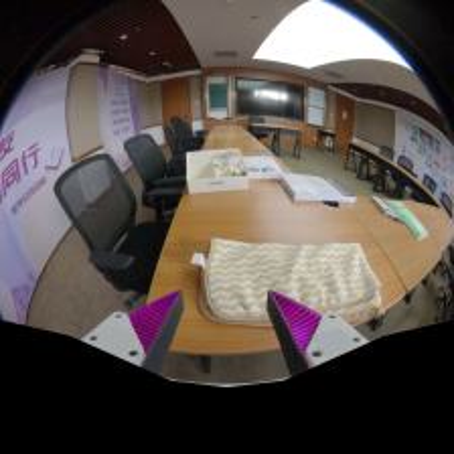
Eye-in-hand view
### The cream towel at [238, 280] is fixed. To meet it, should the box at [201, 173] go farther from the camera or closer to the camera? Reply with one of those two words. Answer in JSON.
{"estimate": "closer"}

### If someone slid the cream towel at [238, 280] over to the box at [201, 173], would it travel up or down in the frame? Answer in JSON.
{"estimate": "up"}

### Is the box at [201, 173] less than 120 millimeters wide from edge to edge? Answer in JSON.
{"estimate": false}

